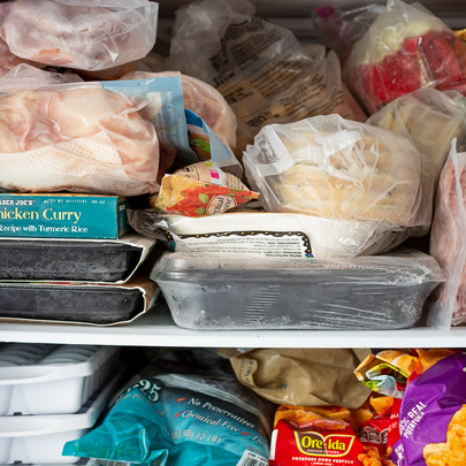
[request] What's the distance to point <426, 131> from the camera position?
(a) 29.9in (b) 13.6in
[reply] a
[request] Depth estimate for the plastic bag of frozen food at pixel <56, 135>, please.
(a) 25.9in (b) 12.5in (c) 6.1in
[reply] a
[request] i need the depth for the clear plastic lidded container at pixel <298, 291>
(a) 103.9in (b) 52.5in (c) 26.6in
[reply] c
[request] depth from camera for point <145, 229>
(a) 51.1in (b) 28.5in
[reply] b
